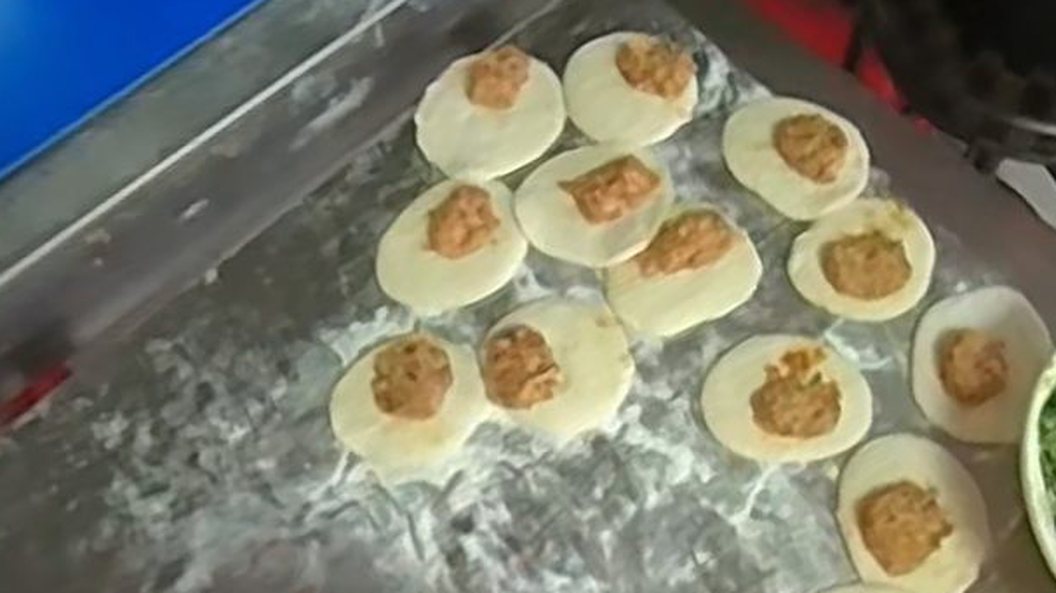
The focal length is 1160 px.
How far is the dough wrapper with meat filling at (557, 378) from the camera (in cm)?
68.4
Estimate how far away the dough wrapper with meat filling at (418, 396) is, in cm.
67.2
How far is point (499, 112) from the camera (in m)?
0.736
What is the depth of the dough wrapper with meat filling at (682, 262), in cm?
70.8
